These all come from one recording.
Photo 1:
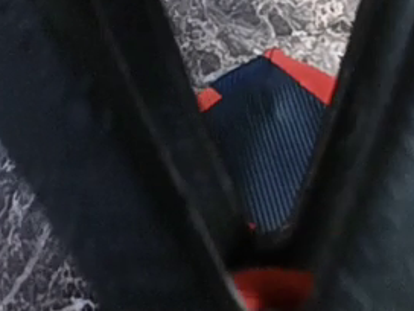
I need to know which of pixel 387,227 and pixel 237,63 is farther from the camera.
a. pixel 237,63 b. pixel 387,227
a

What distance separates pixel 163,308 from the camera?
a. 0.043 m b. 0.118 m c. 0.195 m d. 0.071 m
a

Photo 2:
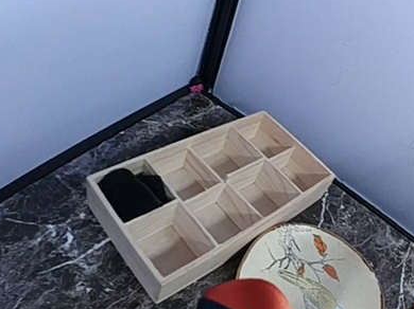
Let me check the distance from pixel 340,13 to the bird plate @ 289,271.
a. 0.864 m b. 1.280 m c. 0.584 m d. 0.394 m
d

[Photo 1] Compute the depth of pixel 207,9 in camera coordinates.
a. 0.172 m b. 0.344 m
a

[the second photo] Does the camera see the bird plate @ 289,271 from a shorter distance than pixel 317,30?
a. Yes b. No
a

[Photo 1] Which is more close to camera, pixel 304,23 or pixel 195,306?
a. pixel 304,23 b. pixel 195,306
b

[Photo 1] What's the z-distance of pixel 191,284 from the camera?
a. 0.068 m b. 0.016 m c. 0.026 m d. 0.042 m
d

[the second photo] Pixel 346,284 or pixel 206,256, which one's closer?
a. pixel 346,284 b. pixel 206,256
b

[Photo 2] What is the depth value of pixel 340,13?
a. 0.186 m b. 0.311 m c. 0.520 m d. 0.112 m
c

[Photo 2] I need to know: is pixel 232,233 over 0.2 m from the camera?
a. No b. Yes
b

